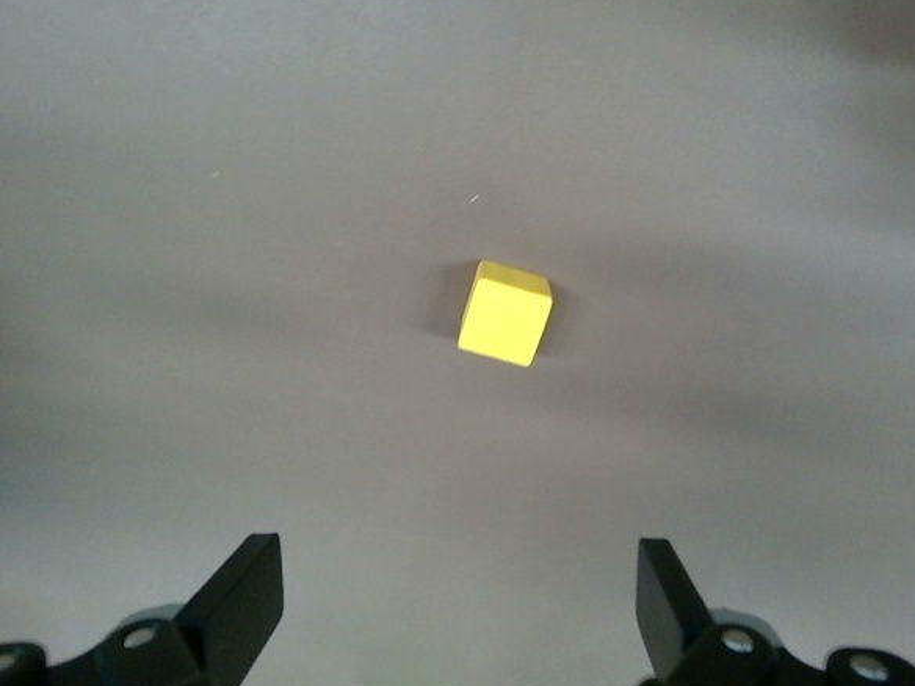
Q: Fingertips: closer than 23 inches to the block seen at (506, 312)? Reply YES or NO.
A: YES
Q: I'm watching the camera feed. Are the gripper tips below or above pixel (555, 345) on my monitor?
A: below
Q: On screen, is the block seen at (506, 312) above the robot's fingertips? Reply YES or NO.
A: YES
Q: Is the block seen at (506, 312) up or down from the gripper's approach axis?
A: up
